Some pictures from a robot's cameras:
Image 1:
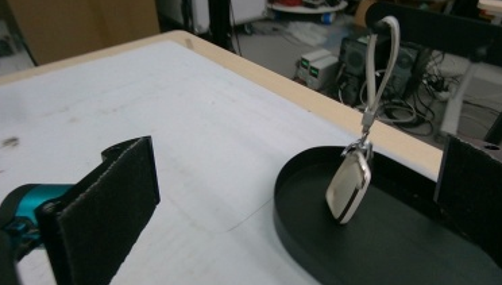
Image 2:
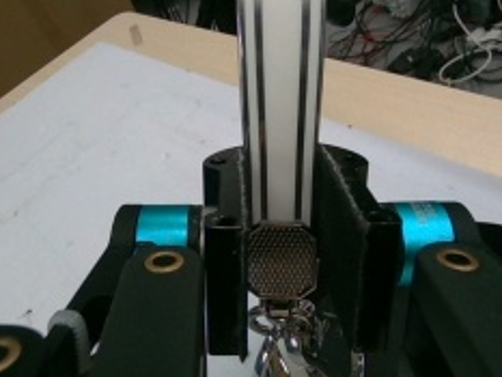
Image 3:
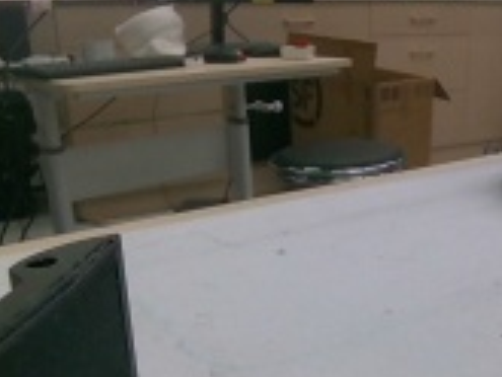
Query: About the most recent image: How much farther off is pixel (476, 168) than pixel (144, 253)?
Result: 6.7 inches.
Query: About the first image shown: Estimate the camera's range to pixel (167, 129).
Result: 16.0 inches.
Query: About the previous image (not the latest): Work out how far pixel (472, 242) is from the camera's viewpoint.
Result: 3.2 inches.
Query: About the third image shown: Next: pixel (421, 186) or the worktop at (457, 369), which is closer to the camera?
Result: The worktop at (457, 369).
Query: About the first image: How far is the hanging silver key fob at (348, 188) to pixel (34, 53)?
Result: 79.1 inches.
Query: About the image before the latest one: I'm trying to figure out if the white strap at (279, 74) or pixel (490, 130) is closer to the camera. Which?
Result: The white strap at (279, 74).
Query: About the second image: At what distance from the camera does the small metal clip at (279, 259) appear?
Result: 4.1 inches.
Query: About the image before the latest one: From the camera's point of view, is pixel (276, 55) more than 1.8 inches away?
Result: Yes.
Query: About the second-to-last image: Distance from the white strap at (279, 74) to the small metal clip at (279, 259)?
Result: 1.6 inches.
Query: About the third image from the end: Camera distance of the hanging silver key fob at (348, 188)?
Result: 10.6 inches.
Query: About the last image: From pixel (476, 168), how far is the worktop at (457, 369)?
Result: 14.8 inches.
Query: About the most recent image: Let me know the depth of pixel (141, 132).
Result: 78.0 inches.
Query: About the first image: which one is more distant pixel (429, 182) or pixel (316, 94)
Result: Pixel (316, 94).
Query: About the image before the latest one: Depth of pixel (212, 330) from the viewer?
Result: 3.4 inches.
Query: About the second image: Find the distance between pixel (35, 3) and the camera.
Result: 67.5 inches.
